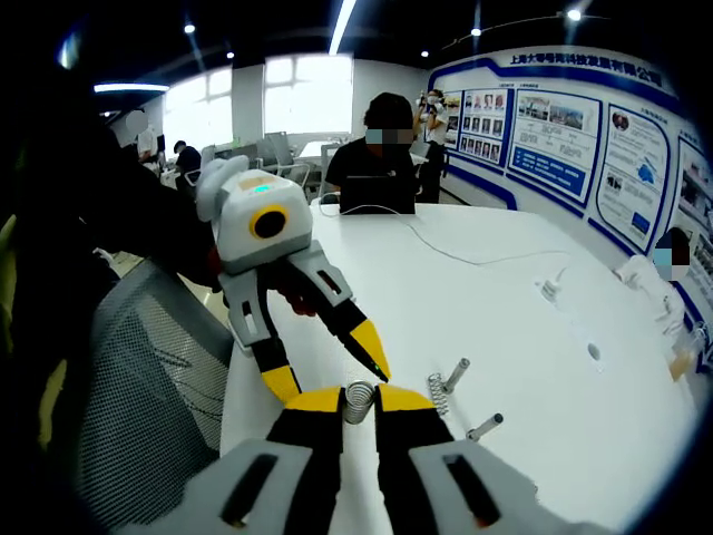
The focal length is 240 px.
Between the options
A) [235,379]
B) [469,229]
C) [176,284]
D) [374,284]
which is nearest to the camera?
[176,284]

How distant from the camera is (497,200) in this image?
256.0 cm

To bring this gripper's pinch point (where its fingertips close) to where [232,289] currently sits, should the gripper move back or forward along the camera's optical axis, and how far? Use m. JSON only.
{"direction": "forward", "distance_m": 0.032}

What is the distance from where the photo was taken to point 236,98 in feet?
9.87

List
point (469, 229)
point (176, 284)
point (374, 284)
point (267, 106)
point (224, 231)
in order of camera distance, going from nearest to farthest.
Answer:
point (224, 231), point (176, 284), point (374, 284), point (469, 229), point (267, 106)

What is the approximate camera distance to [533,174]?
1849mm

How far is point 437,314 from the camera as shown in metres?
0.35

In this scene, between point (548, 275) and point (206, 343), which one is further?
point (548, 275)

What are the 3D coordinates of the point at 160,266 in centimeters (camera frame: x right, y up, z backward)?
(-22.8, 1.0, -19.6)

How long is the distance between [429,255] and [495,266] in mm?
158

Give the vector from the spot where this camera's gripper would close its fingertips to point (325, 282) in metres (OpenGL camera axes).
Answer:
(-0.032, 0.056, -0.063)

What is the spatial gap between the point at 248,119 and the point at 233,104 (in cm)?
50.9

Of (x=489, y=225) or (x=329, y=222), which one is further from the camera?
(x=489, y=225)

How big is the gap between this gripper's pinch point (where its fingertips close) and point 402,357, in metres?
0.17

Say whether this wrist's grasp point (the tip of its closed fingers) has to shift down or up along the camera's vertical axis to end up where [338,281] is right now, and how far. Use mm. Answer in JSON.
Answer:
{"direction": "up", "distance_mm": 57}

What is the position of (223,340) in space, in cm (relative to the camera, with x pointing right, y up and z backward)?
(-18.9, -8.9, -27.5)

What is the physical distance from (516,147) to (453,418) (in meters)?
2.95

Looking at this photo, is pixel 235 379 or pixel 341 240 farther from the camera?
pixel 341 240

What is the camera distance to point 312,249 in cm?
19.8

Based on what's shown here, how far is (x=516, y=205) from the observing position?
2.24 meters

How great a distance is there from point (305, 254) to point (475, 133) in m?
3.59

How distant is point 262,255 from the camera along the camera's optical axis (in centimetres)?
16.6

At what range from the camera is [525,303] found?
0.37 meters

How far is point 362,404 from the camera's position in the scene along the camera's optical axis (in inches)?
4.35

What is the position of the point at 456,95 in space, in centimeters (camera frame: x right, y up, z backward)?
(155.6, 294.0, -274.4)

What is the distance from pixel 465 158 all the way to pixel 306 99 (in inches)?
119.29

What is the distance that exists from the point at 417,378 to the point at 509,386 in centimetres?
13.1
